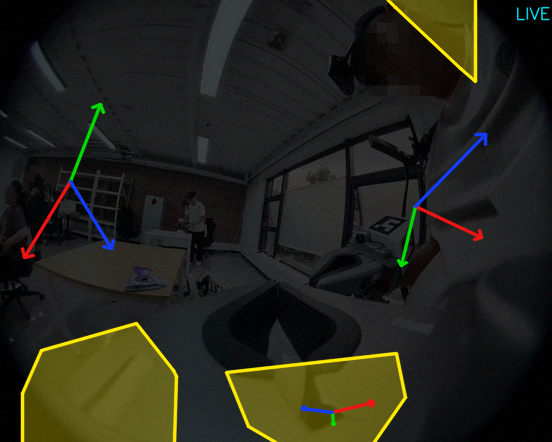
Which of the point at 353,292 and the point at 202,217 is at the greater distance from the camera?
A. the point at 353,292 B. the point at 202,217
B. the point at 202,217
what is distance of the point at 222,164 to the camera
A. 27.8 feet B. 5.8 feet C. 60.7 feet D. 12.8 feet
D. 12.8 feet
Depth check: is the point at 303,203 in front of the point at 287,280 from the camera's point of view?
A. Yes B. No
B. No
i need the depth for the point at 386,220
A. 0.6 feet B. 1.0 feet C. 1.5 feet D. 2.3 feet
A. 0.6 feet
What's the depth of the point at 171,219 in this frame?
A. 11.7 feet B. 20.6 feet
A. 11.7 feet
